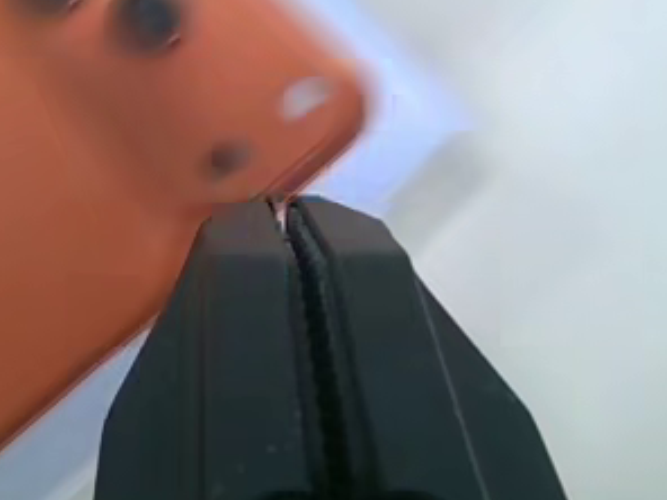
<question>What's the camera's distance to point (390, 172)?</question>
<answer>18.0 cm.</answer>
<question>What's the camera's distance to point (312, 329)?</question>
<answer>7.5 cm.</answer>
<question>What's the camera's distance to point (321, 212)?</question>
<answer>8.7 cm.</answer>
